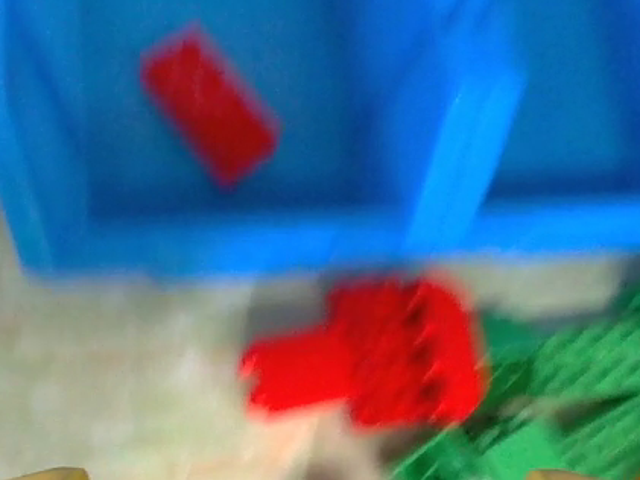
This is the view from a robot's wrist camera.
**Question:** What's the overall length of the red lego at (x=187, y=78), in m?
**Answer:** Best guess, 0.069 metres.

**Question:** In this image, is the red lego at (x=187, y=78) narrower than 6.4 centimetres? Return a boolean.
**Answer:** true

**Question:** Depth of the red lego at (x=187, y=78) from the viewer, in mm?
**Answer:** Somewhere near 266 millimetres.

